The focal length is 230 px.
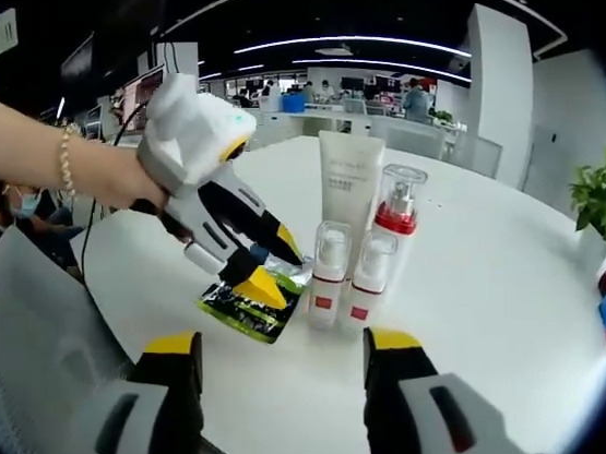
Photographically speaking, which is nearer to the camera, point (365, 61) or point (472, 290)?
point (472, 290)

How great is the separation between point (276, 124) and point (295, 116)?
0.862 ft

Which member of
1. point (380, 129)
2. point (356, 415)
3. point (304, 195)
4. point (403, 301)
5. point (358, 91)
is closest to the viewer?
point (356, 415)

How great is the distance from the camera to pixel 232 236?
0.182m

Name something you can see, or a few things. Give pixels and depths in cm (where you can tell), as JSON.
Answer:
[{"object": "pump bottle", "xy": [395, 225], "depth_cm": 18.1}, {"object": "round white table", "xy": [503, 296]}, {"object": "white tube", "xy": [349, 192], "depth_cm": 20.8}]

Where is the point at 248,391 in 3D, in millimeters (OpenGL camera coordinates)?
(-47, -151, -167)

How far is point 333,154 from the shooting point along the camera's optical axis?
198 millimetres

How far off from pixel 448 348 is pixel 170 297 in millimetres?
349

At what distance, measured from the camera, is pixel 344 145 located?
192 millimetres

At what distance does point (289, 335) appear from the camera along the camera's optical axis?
0.225 meters

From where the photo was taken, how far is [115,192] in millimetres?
141

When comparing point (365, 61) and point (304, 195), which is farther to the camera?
point (365, 61)

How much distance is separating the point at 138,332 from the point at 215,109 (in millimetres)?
258

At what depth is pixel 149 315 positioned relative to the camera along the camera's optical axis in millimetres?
225

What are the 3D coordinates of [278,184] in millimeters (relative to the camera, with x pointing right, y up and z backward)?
(-61, 108, -578)

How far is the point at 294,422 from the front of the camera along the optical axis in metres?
0.143

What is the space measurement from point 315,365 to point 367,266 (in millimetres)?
112

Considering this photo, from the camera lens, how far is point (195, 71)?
3423 mm
